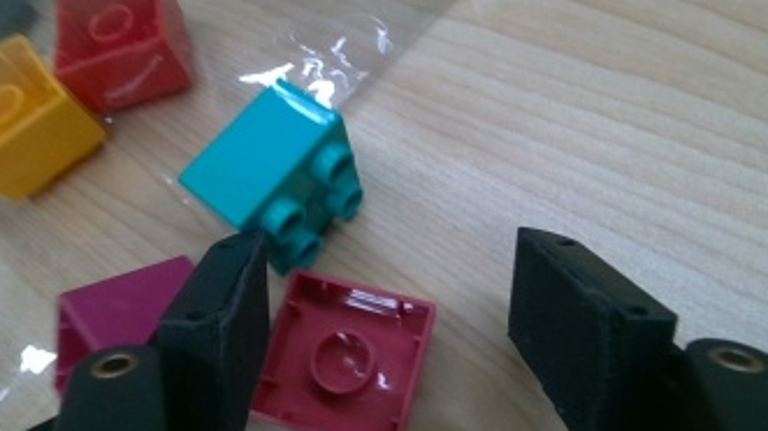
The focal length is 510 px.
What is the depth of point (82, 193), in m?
0.144
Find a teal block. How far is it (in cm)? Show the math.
Location: (270, 177)
Opposite edges: (237, 228), (340, 114)
Size in the image = sqrt((340 - 237)^2 + (228 - 114)^2) = 154 px
True size ≈ 3.1 cm
Depth = focal length * true size / size in the image = 510 * 3.1 / 154 = 10.3 cm
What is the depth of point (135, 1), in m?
0.144
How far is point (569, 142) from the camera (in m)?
0.127
